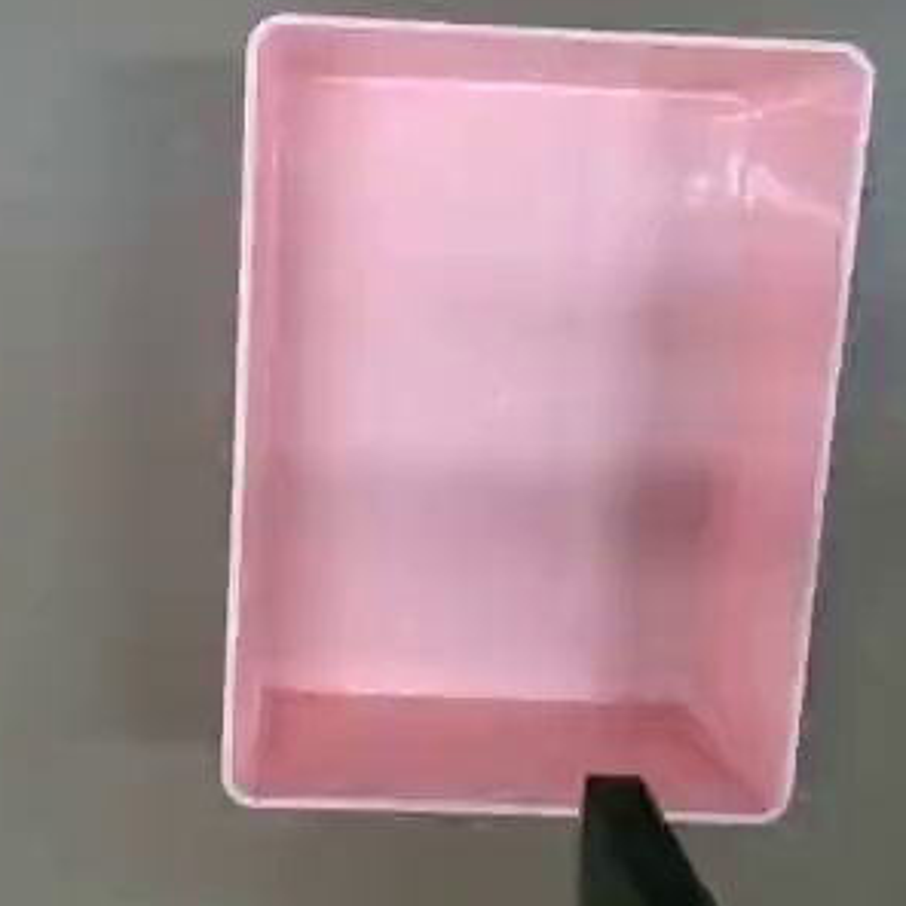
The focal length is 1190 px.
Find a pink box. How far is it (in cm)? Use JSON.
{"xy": [543, 411], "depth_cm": 57.2}
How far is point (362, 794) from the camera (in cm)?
51.3
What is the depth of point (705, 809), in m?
0.512
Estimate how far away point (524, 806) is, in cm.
51.0
